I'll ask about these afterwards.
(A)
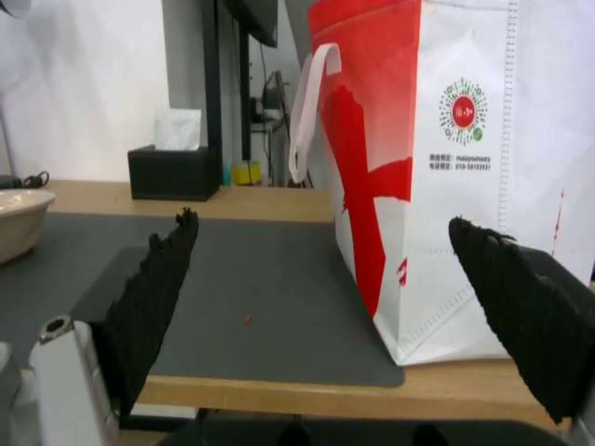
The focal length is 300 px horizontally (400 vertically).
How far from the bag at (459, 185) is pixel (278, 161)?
about 89.9 inches
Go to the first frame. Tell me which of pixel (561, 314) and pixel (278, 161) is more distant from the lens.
pixel (278, 161)
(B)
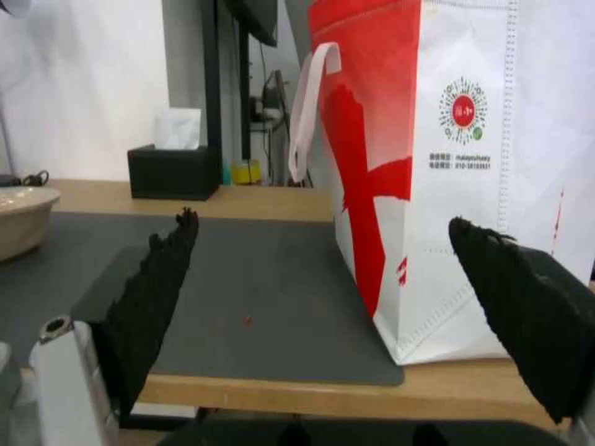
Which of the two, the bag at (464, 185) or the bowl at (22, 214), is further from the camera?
the bowl
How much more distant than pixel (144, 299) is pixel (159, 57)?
about 30.9 inches
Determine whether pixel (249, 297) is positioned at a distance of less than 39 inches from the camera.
yes
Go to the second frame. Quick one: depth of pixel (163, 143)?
about 32.4 inches
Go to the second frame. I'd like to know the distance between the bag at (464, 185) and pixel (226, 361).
about 11.0 inches
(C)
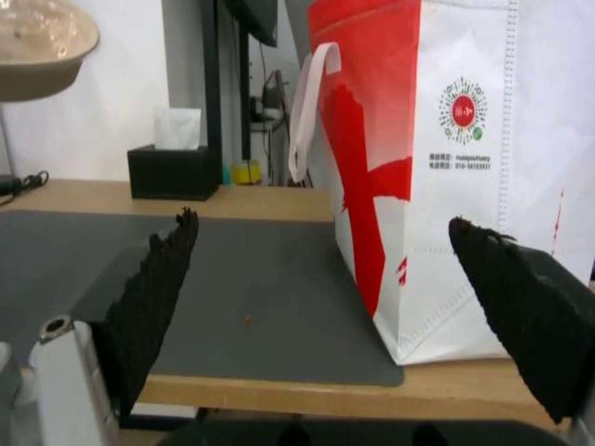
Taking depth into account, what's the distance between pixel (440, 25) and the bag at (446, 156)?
about 3.5 inches
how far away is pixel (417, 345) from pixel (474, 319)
about 2.5 inches
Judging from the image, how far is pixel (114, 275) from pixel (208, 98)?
about 39.9 inches
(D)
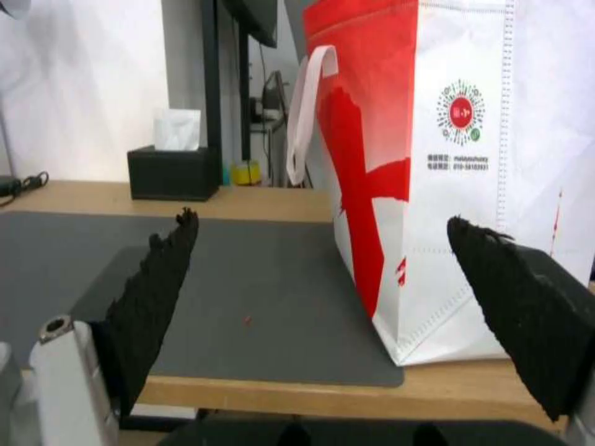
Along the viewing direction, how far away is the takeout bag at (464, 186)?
about 11.3 inches
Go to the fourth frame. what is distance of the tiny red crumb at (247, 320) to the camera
about 15.3 inches
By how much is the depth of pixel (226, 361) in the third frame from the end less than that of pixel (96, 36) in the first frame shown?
21.1 inches
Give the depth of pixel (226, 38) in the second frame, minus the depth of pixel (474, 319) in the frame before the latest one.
37.0 inches
